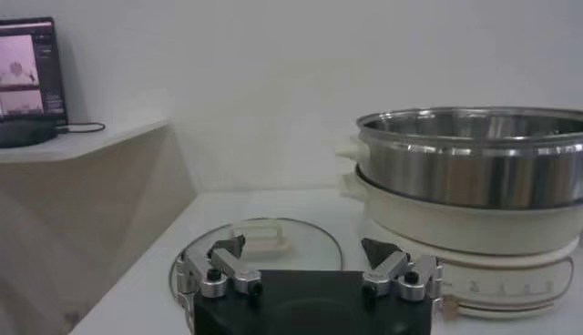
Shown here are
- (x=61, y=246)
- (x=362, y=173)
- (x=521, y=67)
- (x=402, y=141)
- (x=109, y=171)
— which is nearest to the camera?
(x=402, y=141)

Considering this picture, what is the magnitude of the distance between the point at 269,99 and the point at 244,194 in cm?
25.2

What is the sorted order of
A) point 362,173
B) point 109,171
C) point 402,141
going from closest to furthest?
1. point 402,141
2. point 362,173
3. point 109,171

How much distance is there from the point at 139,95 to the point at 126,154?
170 mm

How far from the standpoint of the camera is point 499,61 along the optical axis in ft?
2.292

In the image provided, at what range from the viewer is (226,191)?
0.820m

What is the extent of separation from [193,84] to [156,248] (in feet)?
1.346

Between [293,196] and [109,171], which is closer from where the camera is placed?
[293,196]

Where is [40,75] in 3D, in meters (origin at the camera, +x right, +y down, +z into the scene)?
(-0.628, -0.233, 0.737)

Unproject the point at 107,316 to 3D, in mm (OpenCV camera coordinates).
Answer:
(-264, 210, 423)

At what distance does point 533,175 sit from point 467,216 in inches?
2.85

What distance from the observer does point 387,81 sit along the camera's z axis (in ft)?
2.387

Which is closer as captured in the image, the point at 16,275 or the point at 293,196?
the point at 293,196

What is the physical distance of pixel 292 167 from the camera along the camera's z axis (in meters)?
0.802

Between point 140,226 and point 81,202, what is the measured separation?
185mm

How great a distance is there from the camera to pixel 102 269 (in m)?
0.932

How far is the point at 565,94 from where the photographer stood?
0.705 metres

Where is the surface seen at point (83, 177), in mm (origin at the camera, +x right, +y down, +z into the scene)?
(-599, 24, 848)

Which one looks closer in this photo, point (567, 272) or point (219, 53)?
point (567, 272)

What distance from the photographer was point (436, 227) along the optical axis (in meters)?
0.346

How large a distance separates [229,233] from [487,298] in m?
0.438

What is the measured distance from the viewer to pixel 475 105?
730 mm

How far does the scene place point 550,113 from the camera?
1.422ft
